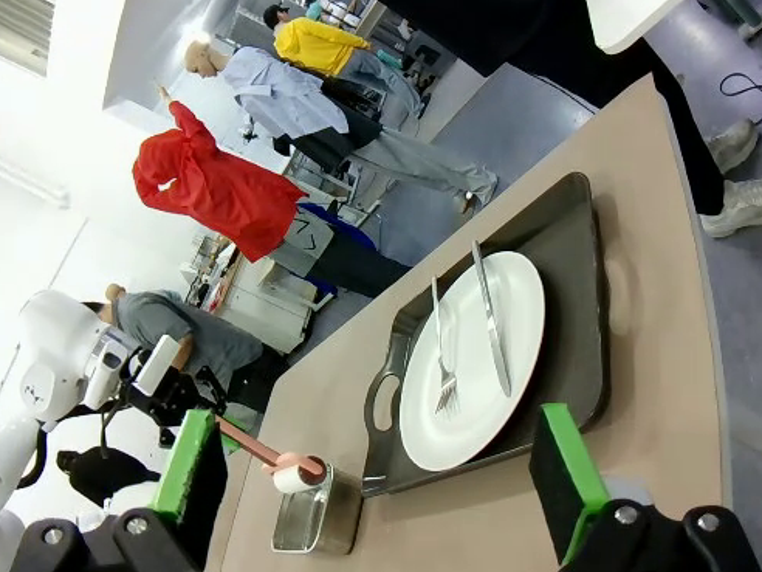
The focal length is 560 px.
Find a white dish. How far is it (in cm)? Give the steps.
Location: (442, 439)
Edge pixels: (420, 467), (524, 257)
Size in pixels = √((524 - 420)² + (467 - 257)²) = 234 px
Physical size ≈ 25.4 cm
Depth = focal length · physical size / size in pixels = 560 · 25.4 / 234 = 60.8 cm
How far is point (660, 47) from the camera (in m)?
1.992
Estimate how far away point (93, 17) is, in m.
3.306
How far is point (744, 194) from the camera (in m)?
1.255
